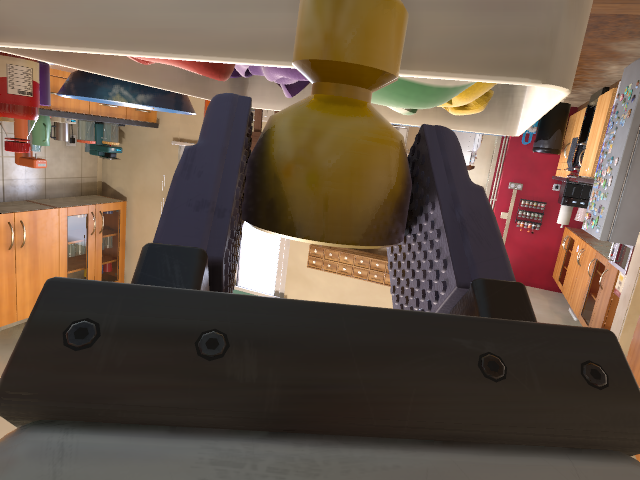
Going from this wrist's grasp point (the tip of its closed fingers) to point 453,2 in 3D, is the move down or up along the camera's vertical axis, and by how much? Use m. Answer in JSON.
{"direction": "up", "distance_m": 0.070}

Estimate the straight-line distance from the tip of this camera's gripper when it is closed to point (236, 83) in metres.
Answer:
0.456

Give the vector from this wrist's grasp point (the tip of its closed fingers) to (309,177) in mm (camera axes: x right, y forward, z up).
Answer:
(-4, -32, -9)

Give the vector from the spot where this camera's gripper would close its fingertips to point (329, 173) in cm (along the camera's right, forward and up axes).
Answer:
(0.0, -3.2, -0.8)

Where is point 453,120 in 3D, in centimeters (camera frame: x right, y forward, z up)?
(14.3, 46.2, 12.8)

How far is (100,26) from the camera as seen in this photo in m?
0.230

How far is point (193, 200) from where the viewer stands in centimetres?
8.6

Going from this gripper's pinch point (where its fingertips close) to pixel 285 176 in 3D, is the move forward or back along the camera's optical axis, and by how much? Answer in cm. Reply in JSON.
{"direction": "back", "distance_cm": 3.0}

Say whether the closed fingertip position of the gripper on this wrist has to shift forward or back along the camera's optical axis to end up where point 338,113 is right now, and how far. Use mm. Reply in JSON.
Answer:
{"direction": "back", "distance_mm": 27}

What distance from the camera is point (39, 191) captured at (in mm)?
3097

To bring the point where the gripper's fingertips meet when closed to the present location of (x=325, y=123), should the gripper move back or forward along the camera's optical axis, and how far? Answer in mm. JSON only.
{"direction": "back", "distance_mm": 30}

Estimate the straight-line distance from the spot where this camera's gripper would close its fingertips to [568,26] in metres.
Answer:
0.110

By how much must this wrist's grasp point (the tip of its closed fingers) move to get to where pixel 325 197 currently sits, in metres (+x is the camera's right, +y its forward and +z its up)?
(-0.001, -0.031, -0.014)

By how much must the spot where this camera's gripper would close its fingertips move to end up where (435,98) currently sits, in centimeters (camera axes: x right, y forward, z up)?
(5.7, 9.2, 4.9)

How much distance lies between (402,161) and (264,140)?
0.035 m

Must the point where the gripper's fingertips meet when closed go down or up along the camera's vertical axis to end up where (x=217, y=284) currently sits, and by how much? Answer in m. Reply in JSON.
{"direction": "down", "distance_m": 0.032}

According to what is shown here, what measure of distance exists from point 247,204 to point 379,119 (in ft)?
0.128

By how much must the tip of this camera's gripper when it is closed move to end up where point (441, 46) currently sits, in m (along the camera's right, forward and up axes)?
(0.047, 0.044, 0.054)

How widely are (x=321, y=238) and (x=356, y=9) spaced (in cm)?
5.2

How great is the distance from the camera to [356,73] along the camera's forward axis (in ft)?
0.338
